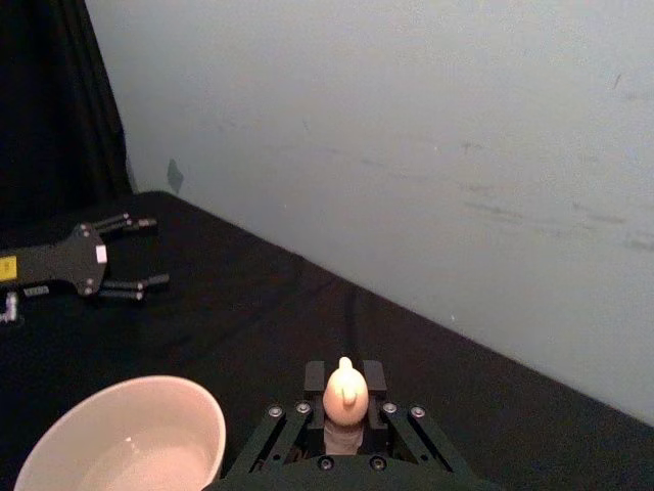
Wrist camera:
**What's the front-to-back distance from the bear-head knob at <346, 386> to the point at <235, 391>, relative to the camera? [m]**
0.265 m

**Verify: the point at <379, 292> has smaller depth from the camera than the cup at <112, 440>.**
Nope

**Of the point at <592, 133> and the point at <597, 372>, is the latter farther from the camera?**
Yep

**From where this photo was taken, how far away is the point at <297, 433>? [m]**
0.124 m

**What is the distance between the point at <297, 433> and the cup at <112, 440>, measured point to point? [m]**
0.272 m

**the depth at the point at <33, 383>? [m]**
0.415 m

